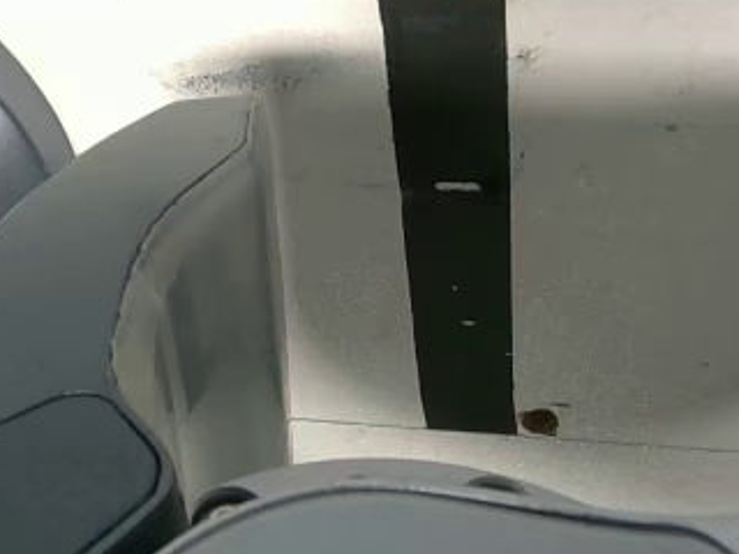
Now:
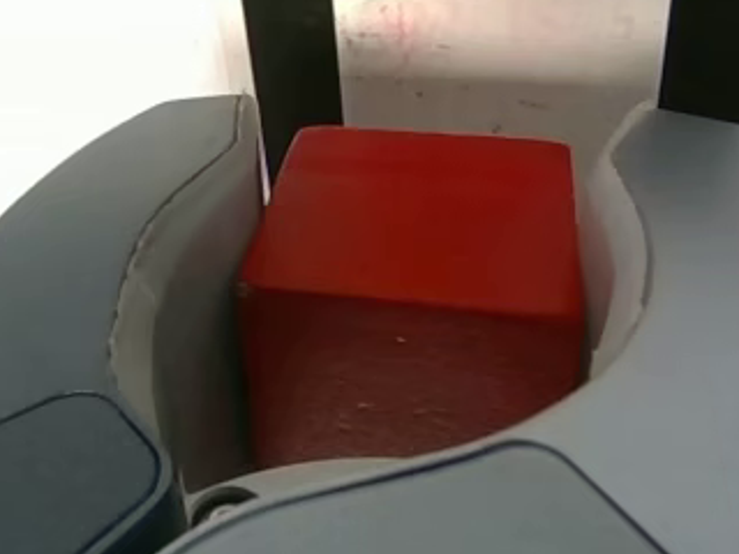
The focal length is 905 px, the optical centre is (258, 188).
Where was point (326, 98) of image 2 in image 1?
out of view
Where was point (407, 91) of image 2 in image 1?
out of view
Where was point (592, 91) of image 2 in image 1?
out of view
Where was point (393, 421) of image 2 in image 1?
out of view
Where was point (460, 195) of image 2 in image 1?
out of view
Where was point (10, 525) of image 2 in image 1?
on the gripper
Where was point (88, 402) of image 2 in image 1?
on the gripper
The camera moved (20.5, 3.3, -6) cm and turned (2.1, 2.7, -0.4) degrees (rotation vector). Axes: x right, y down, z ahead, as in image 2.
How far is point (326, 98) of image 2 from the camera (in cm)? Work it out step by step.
Same point in image 1: out of view, so can't triangulate
Depth by eye: about 18.7 cm
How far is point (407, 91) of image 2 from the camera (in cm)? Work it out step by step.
Same point in image 1: out of view, so can't triangulate
Depth by eye: about 18.2 cm
